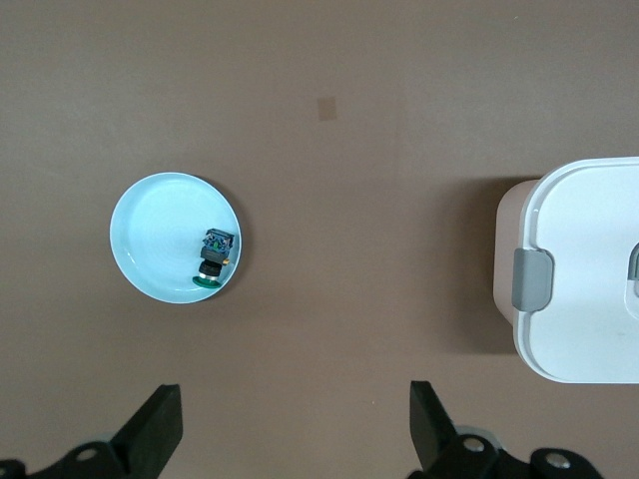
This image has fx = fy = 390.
[request] How far is the box at pixel (589, 280) from the end of the gripper fingers?
[reply] 14.2 inches
